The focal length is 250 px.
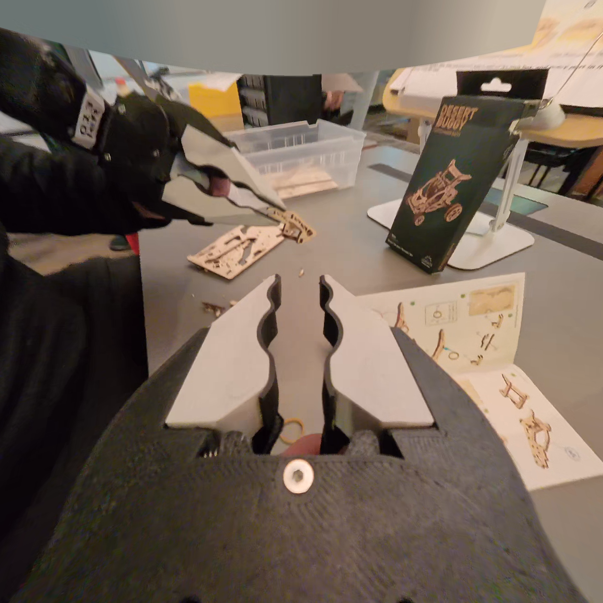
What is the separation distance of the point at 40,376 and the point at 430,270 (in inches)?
16.38

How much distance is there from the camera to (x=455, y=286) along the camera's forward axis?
0.210 m

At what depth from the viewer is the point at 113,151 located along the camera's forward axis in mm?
211

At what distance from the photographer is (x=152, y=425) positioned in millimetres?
62

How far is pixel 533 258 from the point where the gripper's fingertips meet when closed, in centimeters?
38.4

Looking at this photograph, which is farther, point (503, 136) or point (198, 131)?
point (503, 136)

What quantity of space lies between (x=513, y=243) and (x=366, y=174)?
1.242 feet

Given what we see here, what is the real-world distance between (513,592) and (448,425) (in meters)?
0.029

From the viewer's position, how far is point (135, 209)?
0.938ft

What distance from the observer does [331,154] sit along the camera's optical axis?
1.660 ft

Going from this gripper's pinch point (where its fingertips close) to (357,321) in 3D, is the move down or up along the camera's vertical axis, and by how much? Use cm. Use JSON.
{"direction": "down", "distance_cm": 2.2}

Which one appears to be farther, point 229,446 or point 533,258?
point 533,258

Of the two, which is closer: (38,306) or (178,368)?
(178,368)

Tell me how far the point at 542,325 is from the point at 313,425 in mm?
265

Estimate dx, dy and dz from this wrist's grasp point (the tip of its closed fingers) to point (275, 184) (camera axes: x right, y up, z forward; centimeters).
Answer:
(-5.3, 21.9, 35.2)

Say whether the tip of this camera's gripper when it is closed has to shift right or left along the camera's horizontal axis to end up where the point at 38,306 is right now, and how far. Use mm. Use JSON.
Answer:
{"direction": "left", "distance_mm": 248}

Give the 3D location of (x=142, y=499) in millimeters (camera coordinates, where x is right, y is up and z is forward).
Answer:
(-29, -36, 46)

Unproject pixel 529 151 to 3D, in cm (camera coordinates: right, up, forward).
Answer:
(139.0, 91.2, 153.9)

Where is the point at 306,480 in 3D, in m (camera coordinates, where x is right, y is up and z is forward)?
(0.001, -0.036, 0.051)

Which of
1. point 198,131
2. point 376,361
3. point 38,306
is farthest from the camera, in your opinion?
point 38,306

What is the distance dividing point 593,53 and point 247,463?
42.2cm

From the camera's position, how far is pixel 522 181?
2.195 meters

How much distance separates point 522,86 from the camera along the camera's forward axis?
0.234m

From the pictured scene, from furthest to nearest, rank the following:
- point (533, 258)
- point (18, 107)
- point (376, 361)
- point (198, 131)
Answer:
point (533, 258)
point (198, 131)
point (18, 107)
point (376, 361)

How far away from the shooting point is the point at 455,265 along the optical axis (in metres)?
0.346

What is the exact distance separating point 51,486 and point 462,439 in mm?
283

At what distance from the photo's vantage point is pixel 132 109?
0.669 feet
